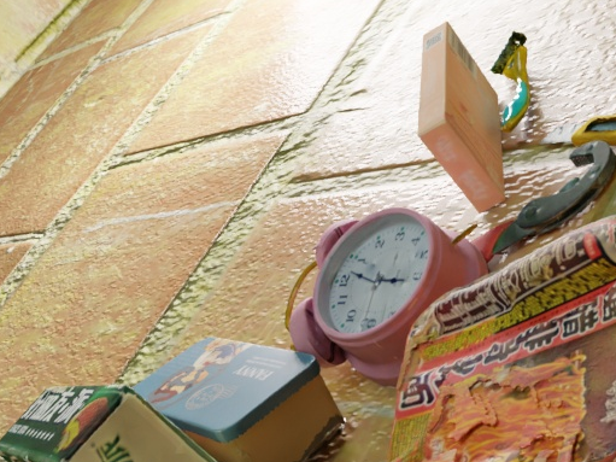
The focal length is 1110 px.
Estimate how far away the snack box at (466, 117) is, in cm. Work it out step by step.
Edges: (451, 26), (462, 191)
Actual size parallel to the image plane ≈ 12.8 cm
Apparent size = √((462 - 451)² + (191 - 26)²) = 165 px
Depth = focal length · actual size / apparent size = 1110 · 12.8 / 165 = 86.1 cm
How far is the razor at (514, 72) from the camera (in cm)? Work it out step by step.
Edges: (510, 35), (517, 124)
Actual size parallel to the image plane ≈ 7.3 cm
Apparent size = √((517 - 510)² + (124 - 35)²) = 89 px
Depth = focal length · actual size / apparent size = 1110 · 7.3 / 89 = 91.0 cm
